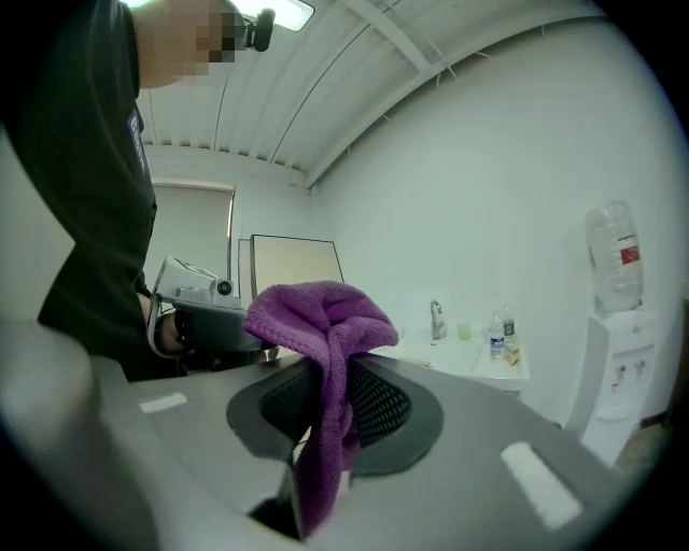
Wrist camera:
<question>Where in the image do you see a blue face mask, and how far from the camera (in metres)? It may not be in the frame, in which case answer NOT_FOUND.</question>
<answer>NOT_FOUND</answer>
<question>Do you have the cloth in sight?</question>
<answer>yep</answer>
